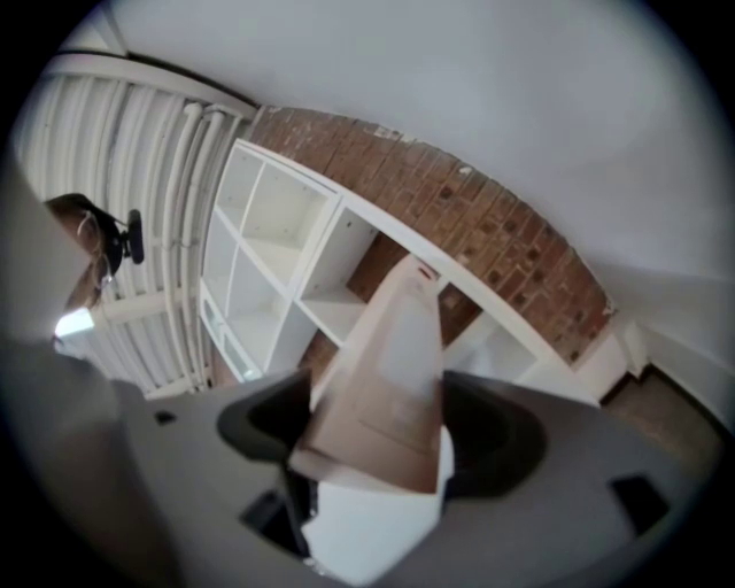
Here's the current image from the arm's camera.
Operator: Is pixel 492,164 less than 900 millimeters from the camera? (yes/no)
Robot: yes
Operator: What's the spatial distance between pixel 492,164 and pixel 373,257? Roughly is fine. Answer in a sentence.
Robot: The estimated distance from pixel 373,257 to pixel 492,164 is 493 millimeters.
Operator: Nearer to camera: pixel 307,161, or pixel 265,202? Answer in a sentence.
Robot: Of pixel 307,161 and pixel 265,202, the one in front from the camera's view is pixel 265,202.
